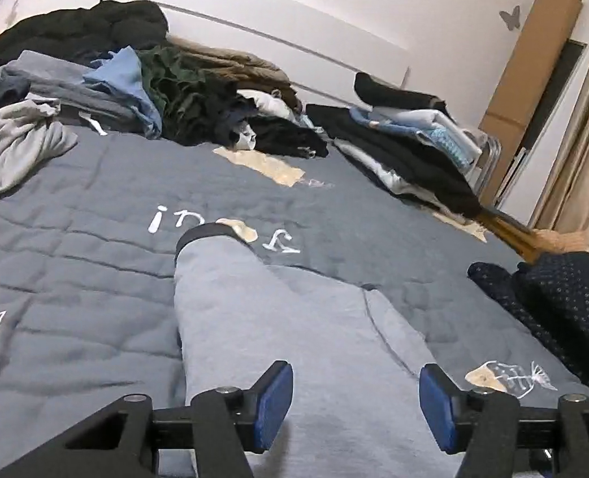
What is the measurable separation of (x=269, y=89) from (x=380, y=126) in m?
0.624

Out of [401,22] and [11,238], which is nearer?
[11,238]

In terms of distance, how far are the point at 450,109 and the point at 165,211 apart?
199.8cm

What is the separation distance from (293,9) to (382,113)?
0.810 m

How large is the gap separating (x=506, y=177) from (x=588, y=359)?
68.63 inches

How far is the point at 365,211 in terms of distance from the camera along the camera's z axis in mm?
835

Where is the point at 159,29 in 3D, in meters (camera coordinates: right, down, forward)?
(-0.497, -0.738, 1.316)

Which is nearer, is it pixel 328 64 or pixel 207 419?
pixel 207 419

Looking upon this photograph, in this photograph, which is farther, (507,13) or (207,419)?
(507,13)

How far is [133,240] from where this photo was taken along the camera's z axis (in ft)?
1.374

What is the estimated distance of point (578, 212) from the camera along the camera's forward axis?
1480 mm

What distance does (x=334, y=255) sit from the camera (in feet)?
1.879

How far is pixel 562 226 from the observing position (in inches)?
60.75

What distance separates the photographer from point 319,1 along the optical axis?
1.717 metres

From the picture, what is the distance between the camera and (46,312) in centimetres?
27.5

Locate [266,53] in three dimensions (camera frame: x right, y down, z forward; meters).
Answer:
(-0.142, -0.809, 1.732)

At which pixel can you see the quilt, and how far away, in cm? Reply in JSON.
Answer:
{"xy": [32, 256], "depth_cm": 32.3}

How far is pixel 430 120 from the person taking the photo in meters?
1.056
